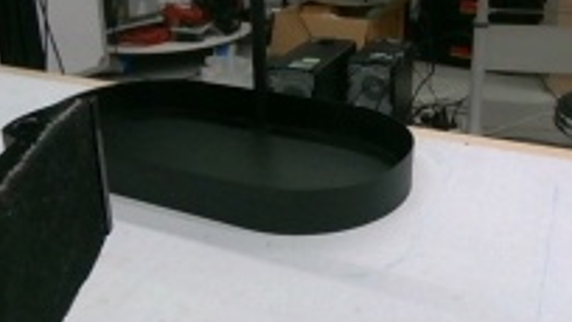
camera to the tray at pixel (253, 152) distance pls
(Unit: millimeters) 477
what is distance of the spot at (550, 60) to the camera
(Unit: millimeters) 1815
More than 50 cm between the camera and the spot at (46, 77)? Yep.
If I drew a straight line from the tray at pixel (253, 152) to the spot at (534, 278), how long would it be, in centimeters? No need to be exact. 23
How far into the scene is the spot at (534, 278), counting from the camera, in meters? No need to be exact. 0.32
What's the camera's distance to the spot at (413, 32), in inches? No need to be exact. 116
